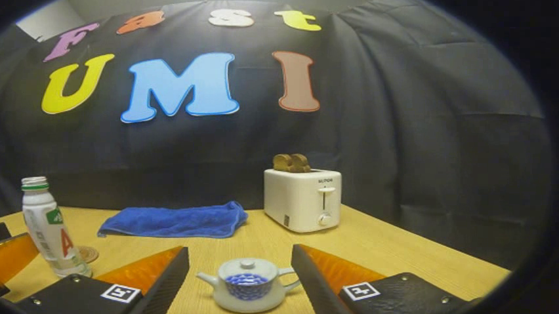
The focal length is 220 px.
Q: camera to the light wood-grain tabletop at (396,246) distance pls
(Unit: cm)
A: 32.2
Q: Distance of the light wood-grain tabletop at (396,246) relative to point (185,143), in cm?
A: 61.3
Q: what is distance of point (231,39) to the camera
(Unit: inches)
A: 25.5
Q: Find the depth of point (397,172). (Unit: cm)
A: 59.5
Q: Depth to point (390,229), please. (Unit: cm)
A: 41.7
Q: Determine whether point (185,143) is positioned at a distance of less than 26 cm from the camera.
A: No
